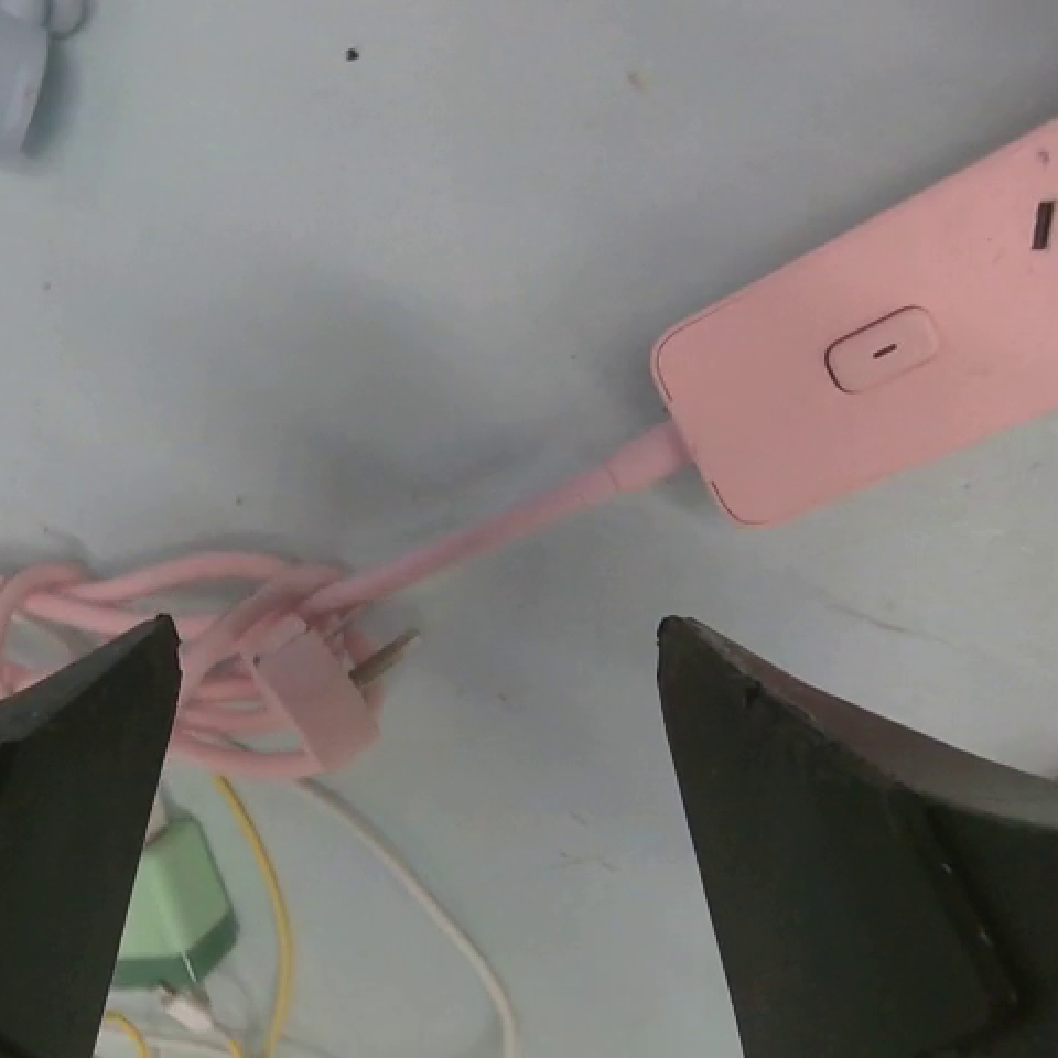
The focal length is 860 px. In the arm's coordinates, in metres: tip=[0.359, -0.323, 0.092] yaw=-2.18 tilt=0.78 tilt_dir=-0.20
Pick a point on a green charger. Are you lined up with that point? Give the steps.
Green charger: pixel (181, 924)
Going straight down, the gripper lands at: (529, 556)
Error right in the image ~ -0.101 m
Error up in the image ~ -0.117 m
Image right, in the arm's axes = (cos(yaw), sin(yaw)) = (cos(-2.18), sin(-2.18)) = (-0.572, -0.820)
Image up, in the arm's axes = (-sin(yaw), cos(yaw)) = (0.820, -0.572)
Move = error right * image right + error up * image up = -0.101 * (-0.572, -0.820) + (-0.117) * (0.820, -0.572) = (-0.038, 0.150) m
New position = tip + move = (0.359, -0.323) + (-0.038, 0.150) = (0.321, -0.173) m
Length of the move = sqrt((-0.038)**2 + 0.150**2) = 0.155 m
Lined up (within 0.02 m)? 0.155 >= 0.02, so no
